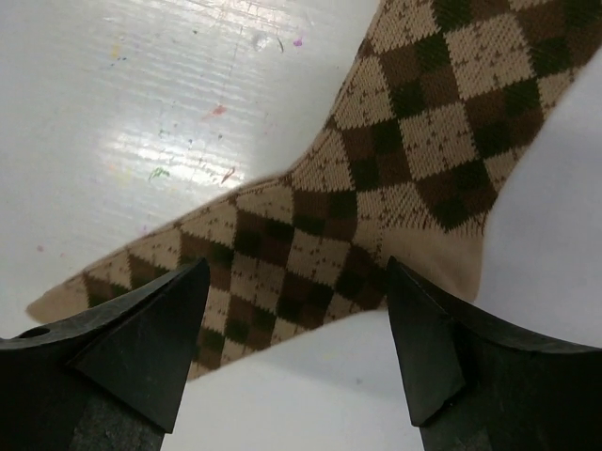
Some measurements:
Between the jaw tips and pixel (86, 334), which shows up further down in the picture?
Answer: pixel (86, 334)
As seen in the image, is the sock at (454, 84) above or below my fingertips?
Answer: above
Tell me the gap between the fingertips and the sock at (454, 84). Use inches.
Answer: 3.7 inches
